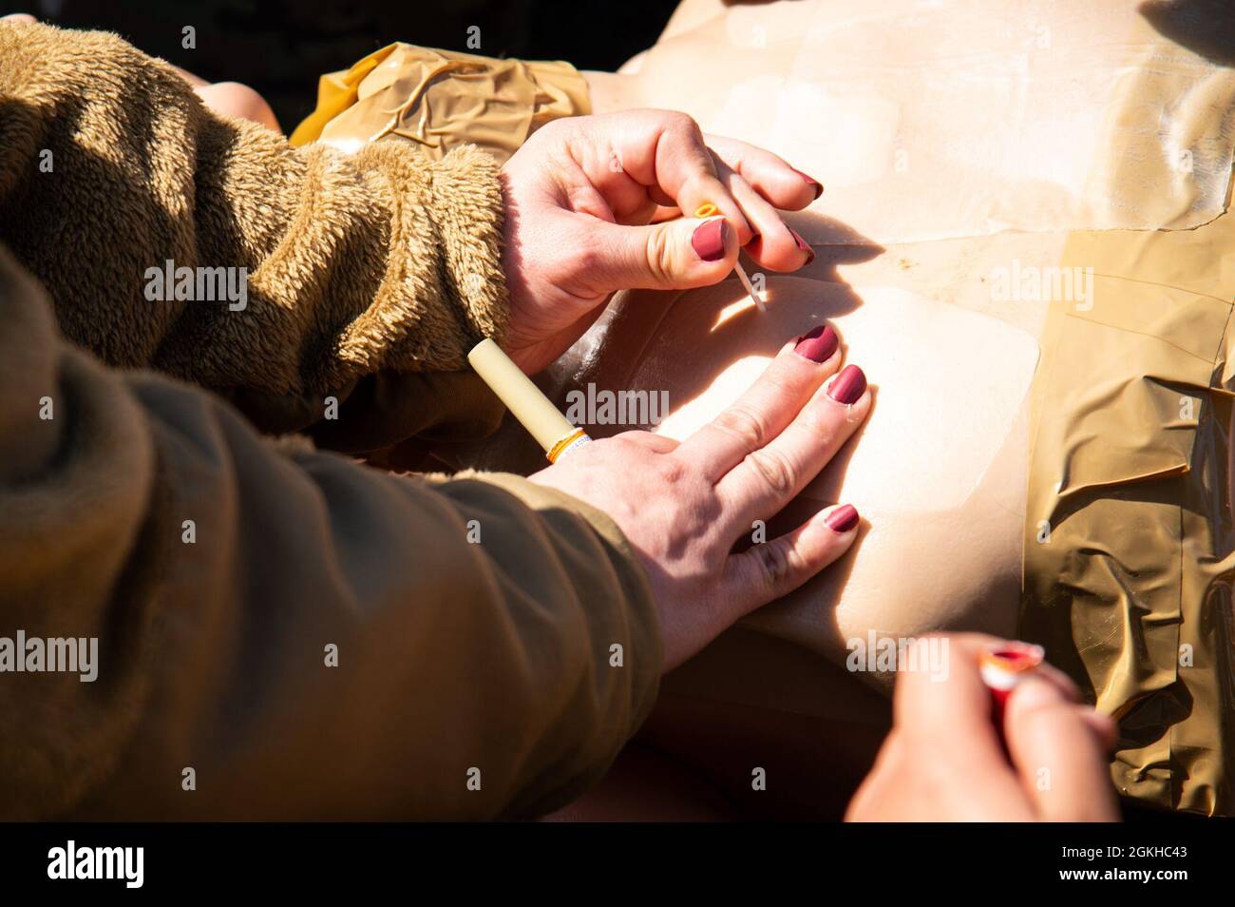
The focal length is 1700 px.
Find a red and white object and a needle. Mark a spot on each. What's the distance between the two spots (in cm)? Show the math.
Red and white object: pixel (1008, 670), depth ≈ 58.3 cm
Needle: pixel (736, 264), depth ≈ 80.0 cm
Difference across the image ≈ 18.1 cm
Depth difference = 80.0 - 58.3 = 21.7 cm
Total distance = √(difference across the image² + depth difference²) = √(18.1² + 21.7²) = 28.3 cm
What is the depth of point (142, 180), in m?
0.765
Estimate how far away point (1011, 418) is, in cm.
73.5
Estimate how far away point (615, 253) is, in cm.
81.4
